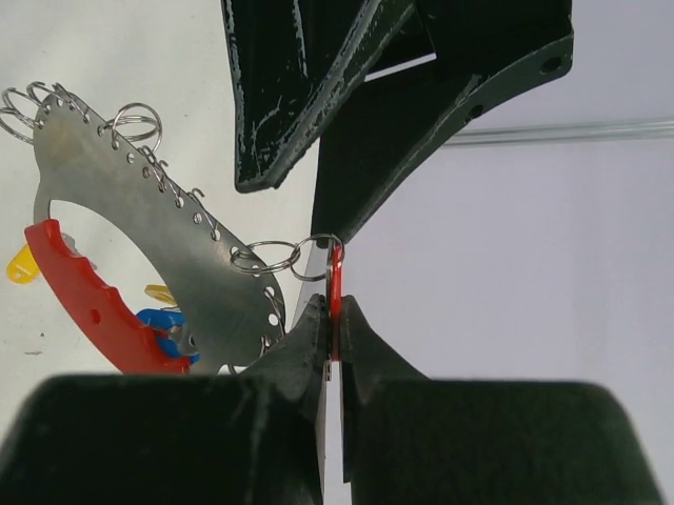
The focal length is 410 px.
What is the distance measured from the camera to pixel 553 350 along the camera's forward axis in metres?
0.681

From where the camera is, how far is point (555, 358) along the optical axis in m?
0.676

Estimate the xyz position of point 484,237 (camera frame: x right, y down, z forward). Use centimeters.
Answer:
(29.0, -3.6, 81.2)

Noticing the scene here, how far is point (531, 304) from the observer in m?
0.726

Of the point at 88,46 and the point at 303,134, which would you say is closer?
the point at 303,134

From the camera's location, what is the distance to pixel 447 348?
73.8 cm

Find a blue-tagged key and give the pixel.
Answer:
(163,321)

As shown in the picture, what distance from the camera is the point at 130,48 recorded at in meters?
0.440

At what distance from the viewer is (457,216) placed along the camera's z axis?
2.801 feet

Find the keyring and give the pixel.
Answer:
(138, 221)

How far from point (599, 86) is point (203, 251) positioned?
37.68 inches

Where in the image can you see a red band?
[85, 300]

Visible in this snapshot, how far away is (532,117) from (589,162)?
5.88 inches

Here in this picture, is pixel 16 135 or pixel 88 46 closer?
pixel 16 135

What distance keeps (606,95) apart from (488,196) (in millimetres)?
307

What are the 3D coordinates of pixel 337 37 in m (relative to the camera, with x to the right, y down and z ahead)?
(0.000, -0.061, 0.114)

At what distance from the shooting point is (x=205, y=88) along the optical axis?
0.557 m

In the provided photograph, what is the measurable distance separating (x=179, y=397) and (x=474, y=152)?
0.967 meters

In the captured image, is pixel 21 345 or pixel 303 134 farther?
pixel 21 345

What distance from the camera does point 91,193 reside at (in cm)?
16.5
